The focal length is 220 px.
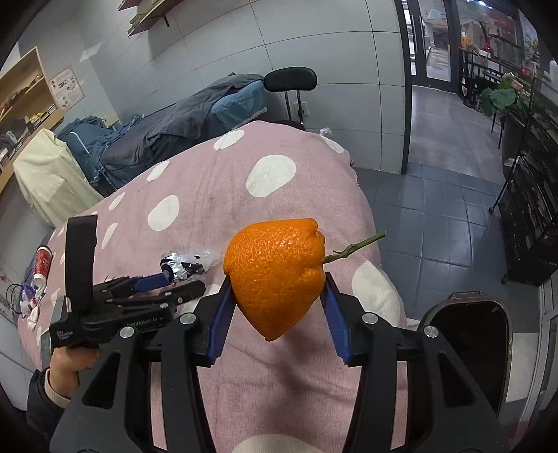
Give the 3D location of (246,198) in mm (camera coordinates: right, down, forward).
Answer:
(-43, -35, 269)

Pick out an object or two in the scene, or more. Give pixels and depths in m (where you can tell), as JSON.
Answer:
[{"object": "pink spotted table", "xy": [216, 181], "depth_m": 0.312}, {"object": "orange peel", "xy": [276, 275], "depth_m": 0.097}, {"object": "dark bin", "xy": [467, 345]}]

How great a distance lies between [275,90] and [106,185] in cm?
167.6

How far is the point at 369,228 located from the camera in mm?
220

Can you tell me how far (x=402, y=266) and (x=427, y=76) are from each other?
377.9cm

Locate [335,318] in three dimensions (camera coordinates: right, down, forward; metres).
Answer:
(0.024, 0.039, 0.083)

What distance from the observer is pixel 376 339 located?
60mm

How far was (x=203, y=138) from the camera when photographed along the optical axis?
78.3 centimetres

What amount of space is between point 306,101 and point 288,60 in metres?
0.275

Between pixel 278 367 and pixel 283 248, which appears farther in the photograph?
pixel 278 367

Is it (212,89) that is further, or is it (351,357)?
(212,89)

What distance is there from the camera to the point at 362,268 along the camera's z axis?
17.2 centimetres

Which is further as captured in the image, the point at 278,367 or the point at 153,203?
the point at 153,203

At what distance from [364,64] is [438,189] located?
2.743ft

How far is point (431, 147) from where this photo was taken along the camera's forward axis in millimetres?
1452

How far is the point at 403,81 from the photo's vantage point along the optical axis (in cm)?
74.3

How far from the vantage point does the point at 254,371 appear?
0.132 metres

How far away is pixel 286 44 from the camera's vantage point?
2.742 ft
